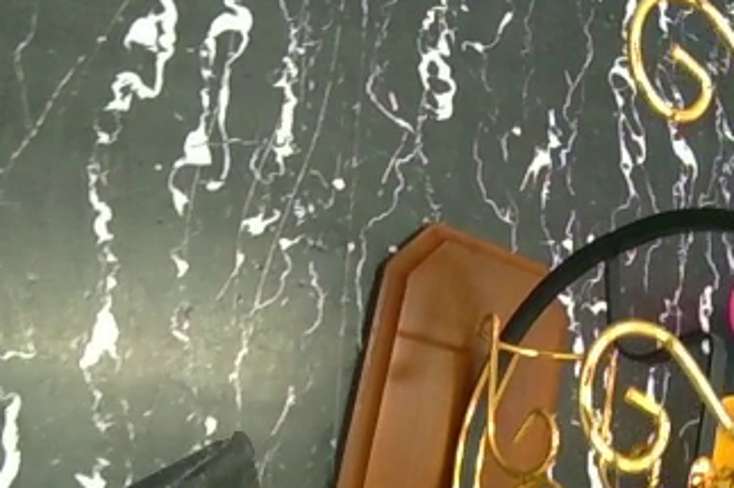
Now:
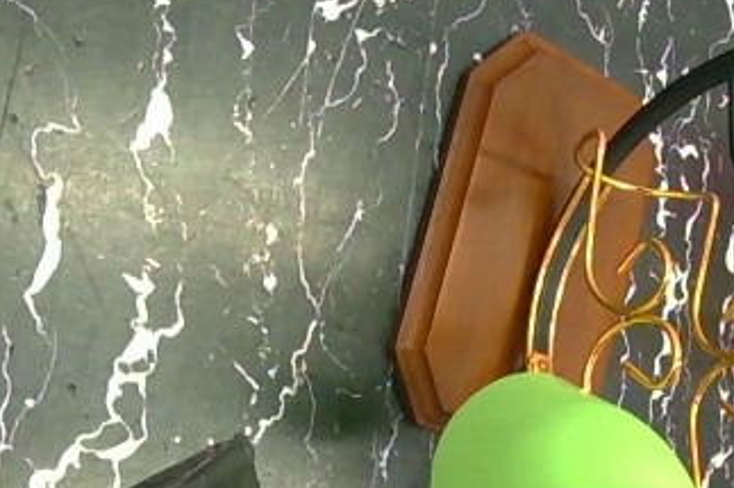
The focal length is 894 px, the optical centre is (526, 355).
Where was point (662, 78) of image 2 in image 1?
[567, 246]
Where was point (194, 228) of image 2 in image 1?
[140, 427]
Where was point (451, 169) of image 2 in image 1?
[372, 351]
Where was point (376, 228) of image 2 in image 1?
[307, 410]
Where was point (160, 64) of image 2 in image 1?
[104, 290]
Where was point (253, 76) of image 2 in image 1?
[188, 290]
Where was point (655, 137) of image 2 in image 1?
[566, 298]
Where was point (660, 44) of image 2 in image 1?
[563, 216]
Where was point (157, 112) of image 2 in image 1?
[103, 331]
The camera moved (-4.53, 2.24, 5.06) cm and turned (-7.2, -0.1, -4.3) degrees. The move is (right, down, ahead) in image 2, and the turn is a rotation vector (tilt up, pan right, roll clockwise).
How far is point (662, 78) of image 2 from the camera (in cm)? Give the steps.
In image 1: (567, 246)
Lens distortion: small
Corrected for the turn = (567, 246) rotated by (7.2, 0.1, 4.3) degrees = (582, 133)
Shift in x = 582 - 662 = -80 px
Pixels from centre = 582 - 526 = 56 px
Depth = (focal length * move right - pixels from centre * move ahead) / shift = (894 * (-4.53) - 56 * 5.06) / (-80) = (-4049.82 - 283.36) / (-80) = -4333.18 / (-80) = 54.2 cm
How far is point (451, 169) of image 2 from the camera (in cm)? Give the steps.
In image 1: (372, 351)
Lens distortion: small
Corrected for the turn = (372, 351) rotated by (7.2, 0.1, 4.3) degrees = (377, 226)
Shift in x = 377 - 451 = -74 px
Pixels from centre = 377 - 526 = -149 px
Depth = (focal length * move right - pixels from centre * move ahead) / shift = (894 * (-4.53) - (-149) * 5.06) / (-74) = (-4049.82 - (-753.94)) / (-74) = -3295.88 / (-74) = 44.5 cm
